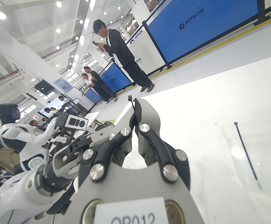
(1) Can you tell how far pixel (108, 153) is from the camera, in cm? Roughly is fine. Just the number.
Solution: 7
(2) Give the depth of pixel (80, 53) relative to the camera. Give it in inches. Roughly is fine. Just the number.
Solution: 187
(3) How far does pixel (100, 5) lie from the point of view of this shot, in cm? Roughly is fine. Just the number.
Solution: 369
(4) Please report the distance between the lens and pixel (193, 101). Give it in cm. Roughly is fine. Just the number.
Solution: 34
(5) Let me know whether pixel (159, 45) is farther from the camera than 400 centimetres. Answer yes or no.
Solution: No.
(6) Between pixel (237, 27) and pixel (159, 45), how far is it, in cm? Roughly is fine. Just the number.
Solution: 124
